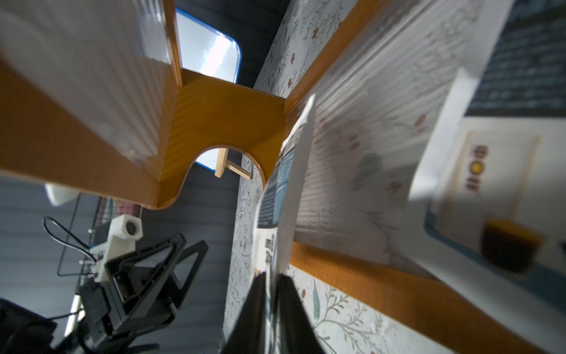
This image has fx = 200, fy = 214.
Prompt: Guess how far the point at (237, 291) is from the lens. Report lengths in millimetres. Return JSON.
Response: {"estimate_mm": 475}

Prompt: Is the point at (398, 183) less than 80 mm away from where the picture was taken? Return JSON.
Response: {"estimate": false}

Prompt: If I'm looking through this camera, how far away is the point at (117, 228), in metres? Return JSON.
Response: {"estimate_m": 0.253}

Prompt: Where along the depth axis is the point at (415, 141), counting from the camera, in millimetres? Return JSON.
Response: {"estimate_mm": 113}

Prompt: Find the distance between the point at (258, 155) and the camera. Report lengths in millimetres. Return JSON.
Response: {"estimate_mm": 246}

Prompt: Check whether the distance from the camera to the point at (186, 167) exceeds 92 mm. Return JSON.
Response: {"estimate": true}

